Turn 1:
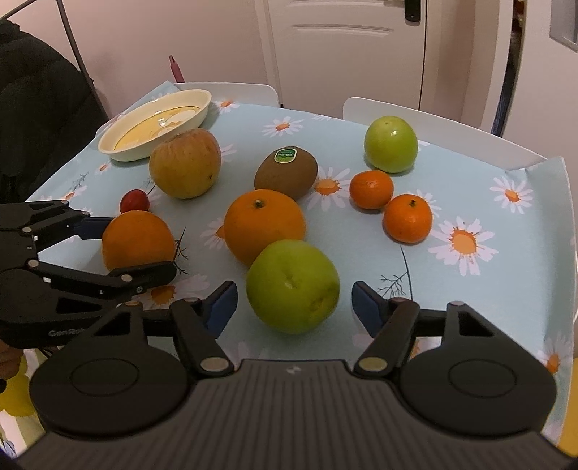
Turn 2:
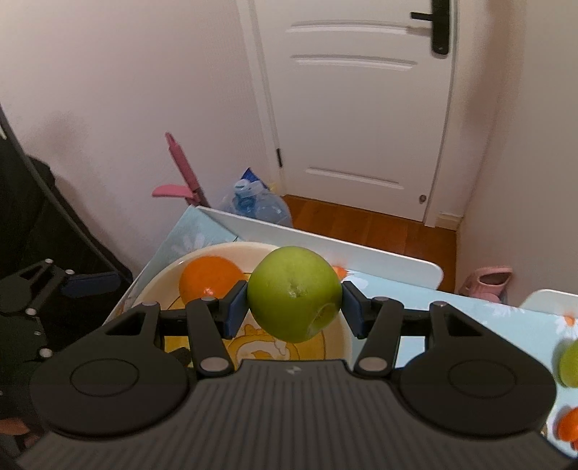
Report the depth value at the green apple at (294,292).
11.5 cm
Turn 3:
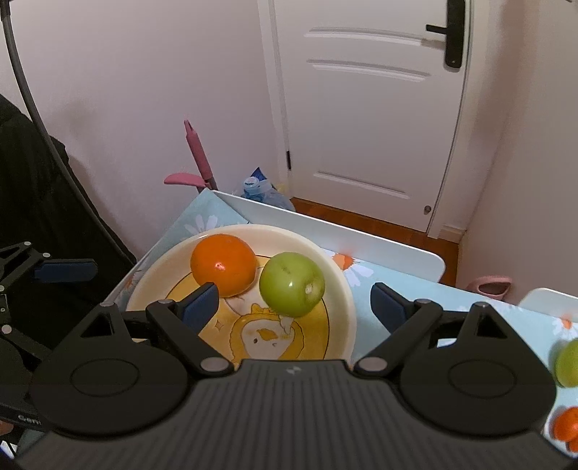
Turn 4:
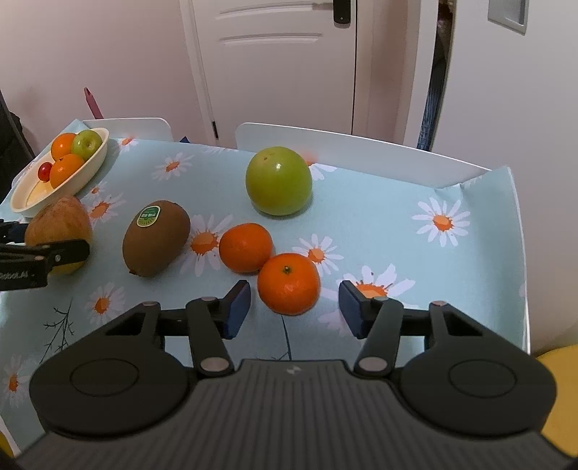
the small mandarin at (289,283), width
3.8 cm
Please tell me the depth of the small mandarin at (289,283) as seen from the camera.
14.9 cm
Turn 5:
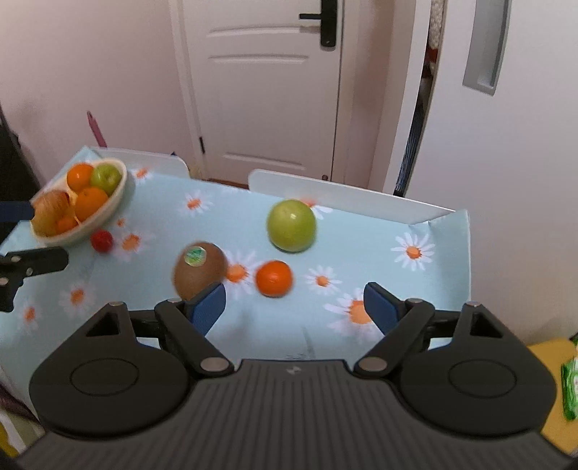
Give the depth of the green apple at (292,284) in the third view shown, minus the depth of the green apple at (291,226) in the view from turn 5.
-6.6 cm
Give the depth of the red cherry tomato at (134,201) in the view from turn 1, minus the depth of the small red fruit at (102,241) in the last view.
-4.3 cm
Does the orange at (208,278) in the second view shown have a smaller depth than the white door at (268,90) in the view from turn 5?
yep
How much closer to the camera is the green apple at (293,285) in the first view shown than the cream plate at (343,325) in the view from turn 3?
6.3 cm
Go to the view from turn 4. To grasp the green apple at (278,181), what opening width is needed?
5.2 cm
